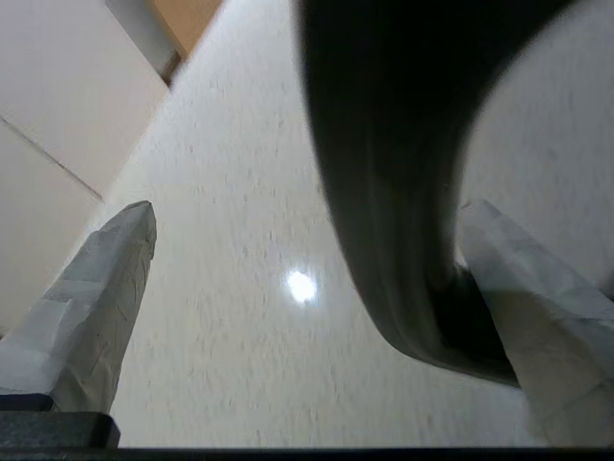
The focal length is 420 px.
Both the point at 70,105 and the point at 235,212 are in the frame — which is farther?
the point at 70,105

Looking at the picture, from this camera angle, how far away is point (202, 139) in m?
0.37

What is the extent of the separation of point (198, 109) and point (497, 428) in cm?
34.4

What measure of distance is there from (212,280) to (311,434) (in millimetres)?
122

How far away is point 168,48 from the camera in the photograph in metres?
2.11

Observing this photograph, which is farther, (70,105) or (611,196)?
(70,105)

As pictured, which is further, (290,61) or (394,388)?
(290,61)

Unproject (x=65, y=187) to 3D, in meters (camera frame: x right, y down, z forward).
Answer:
(-0.865, -0.155, 1.418)

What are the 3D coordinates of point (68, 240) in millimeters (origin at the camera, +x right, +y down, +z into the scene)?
(-874, 36, 1450)

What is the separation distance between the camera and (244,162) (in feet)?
1.10

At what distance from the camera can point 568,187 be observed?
0.24 meters

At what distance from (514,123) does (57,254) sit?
5.062ft

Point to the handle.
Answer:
(383, 193)

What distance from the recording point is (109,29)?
152.7 cm

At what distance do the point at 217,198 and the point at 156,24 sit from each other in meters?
2.06

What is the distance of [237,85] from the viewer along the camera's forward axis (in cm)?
39.2

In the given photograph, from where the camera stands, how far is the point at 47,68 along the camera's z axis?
4.352 ft

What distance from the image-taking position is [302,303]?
0.26 metres
